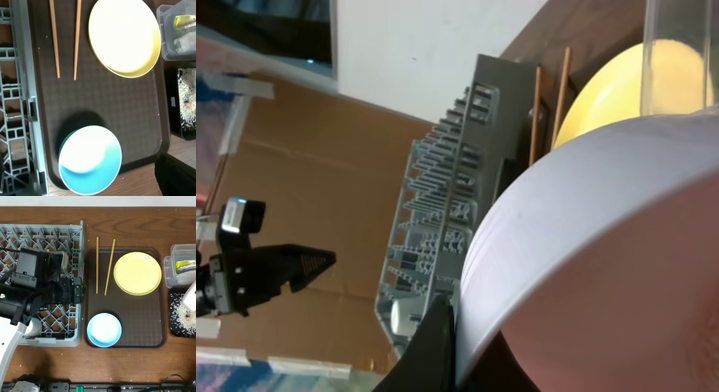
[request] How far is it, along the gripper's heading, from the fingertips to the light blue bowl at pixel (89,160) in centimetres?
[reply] 19.0 centimetres
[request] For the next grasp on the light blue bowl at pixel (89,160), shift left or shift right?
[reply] Right
